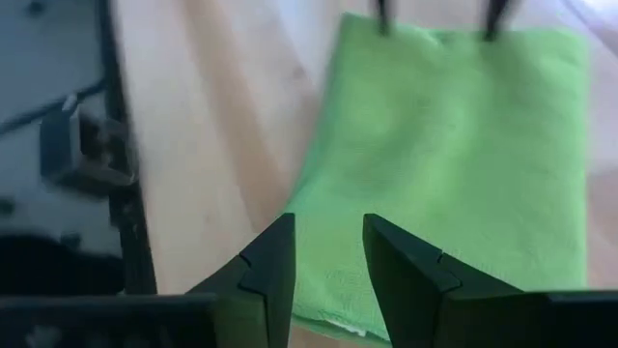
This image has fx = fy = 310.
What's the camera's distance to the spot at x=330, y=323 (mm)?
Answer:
Somewhere near 162 millimetres.
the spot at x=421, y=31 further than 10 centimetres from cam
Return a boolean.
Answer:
True
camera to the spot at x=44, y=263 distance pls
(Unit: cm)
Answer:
Estimated at 21.4 centimetres.
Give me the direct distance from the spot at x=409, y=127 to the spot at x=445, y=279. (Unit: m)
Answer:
About 0.142 metres, straight-line.
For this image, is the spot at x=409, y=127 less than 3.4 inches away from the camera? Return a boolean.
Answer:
False
